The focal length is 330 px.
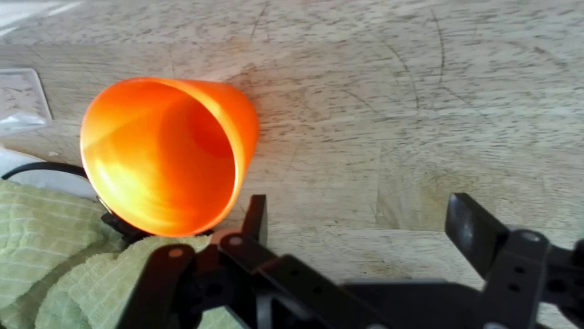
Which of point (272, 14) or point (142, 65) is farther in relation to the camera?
point (142, 65)

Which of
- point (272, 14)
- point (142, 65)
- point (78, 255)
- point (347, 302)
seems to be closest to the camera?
point (347, 302)

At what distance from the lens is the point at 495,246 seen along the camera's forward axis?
0.404ft

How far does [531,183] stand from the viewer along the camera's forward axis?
0.721 ft

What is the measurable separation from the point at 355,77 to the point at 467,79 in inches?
2.64

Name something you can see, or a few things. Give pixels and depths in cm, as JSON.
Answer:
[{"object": "orange cup", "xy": [160, 156], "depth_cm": 20.9}, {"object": "crumpled green towel", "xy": [55, 238], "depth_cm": 23.5}]

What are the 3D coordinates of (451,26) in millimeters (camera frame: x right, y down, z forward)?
(91, -82, 195)

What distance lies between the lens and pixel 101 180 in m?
0.180

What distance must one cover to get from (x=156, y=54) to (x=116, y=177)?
89 millimetres

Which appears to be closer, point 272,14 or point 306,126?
point 272,14

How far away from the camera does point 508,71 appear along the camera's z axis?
199mm

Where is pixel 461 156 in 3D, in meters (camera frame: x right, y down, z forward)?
(0.110, -0.007, 0.220)

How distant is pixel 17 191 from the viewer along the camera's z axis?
0.776 ft

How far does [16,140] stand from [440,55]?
0.310m

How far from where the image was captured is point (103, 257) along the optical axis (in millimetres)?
232

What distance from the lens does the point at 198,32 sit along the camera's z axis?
0.214 metres

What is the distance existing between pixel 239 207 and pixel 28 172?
0.167m

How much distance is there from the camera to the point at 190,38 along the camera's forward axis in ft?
0.707
